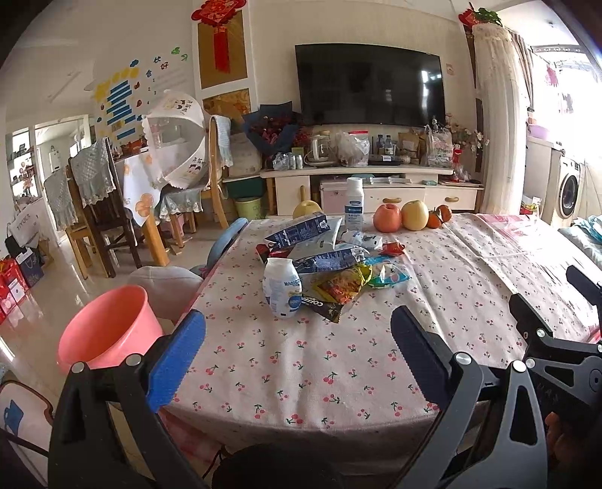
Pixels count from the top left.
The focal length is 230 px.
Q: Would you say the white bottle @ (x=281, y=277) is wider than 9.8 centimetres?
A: no
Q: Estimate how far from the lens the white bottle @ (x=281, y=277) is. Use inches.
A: About 12.3 inches from the camera.
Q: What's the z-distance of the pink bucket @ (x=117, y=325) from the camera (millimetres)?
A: 336 millimetres from the camera.
